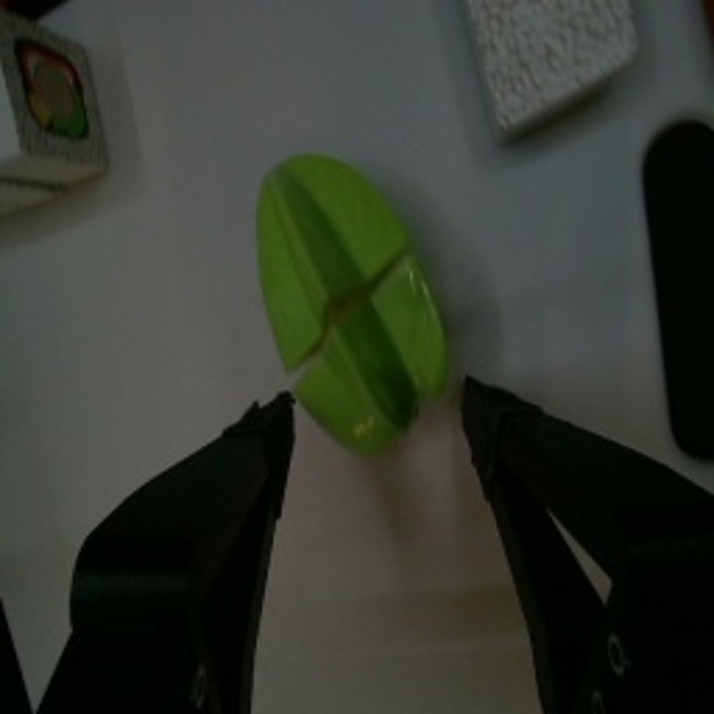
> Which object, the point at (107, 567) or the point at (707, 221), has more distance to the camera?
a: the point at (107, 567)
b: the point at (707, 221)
b: the point at (707, 221)
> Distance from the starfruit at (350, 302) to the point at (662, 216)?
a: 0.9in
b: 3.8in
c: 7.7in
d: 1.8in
b: 3.8in
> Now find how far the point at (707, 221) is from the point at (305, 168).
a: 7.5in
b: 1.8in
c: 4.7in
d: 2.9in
c: 4.7in
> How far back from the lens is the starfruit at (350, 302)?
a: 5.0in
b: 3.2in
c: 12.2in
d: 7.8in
a: 5.0in
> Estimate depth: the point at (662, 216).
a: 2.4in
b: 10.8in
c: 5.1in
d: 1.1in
c: 5.1in
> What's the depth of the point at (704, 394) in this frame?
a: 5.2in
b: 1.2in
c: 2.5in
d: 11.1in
a: 5.2in
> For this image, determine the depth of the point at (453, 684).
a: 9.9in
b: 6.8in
b: 6.8in
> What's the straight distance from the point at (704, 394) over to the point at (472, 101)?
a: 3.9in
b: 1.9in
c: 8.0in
a: 3.9in
